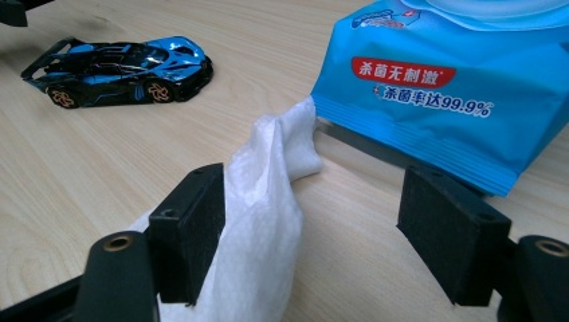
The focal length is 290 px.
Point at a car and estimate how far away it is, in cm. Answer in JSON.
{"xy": [157, 70], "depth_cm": 23.0}
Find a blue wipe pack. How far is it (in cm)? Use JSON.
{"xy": [443, 82], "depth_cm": 12.8}
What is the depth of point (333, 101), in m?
0.167
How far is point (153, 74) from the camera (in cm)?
22.6
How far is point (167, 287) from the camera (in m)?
0.070
